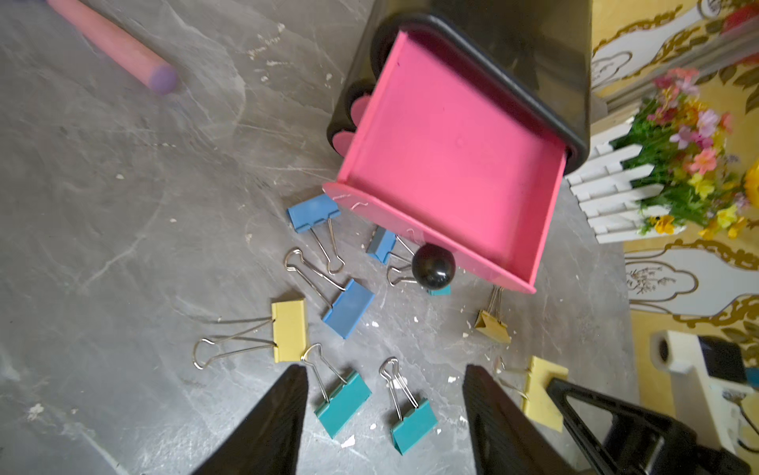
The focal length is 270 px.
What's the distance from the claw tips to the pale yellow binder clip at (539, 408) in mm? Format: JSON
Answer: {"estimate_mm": 229}
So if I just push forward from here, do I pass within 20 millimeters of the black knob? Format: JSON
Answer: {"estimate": false}
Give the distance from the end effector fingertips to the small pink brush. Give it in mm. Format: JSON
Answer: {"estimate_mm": 304}
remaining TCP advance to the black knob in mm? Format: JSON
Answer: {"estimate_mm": 88}
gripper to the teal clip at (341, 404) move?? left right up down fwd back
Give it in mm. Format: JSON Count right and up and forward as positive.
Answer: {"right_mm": -38, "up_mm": -165, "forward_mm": 93}
